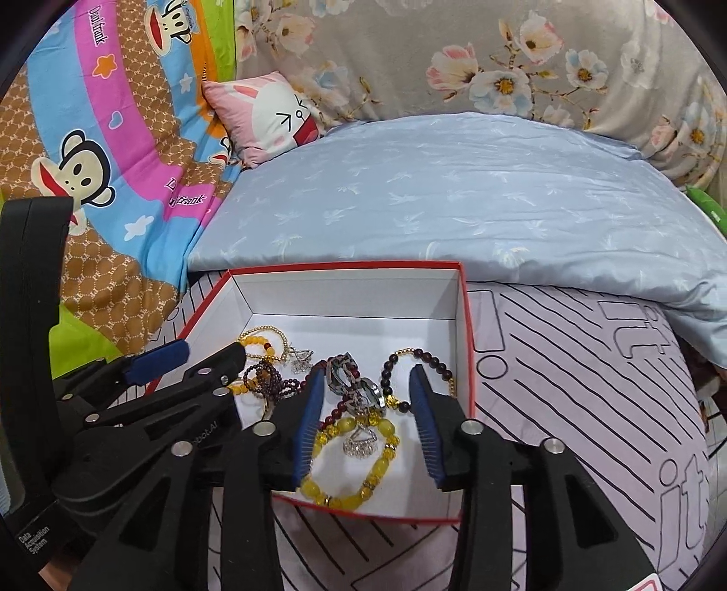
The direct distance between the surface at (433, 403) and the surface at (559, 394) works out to 15.9 cm.
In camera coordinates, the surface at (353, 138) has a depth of 75.0 cm.
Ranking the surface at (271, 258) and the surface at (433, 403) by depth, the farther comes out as the surface at (271, 258).
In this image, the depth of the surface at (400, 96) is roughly 76.7 cm.
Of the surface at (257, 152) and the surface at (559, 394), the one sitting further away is the surface at (257, 152).
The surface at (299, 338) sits 26.7 cm from the camera.
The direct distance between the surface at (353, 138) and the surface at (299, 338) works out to 72.4 cm.
